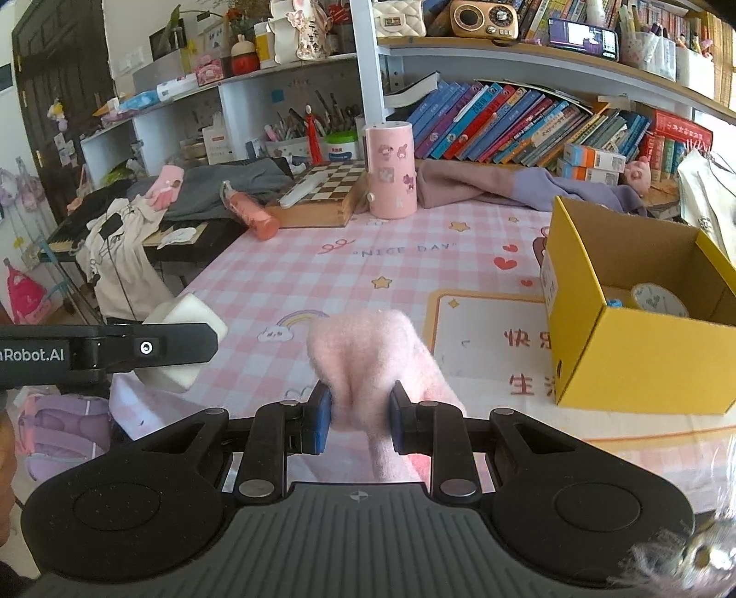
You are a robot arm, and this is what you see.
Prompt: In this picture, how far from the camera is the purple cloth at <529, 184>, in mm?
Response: 558 millimeters.

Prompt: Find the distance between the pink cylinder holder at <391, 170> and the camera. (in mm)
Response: 523 millimeters.

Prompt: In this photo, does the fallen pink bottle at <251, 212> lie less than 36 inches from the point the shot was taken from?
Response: Yes.

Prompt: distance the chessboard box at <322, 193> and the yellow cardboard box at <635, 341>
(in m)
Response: 0.524 meters.

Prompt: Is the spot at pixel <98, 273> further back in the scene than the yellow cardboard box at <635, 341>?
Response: Yes.

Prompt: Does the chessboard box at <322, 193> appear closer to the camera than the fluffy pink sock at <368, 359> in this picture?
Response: No.

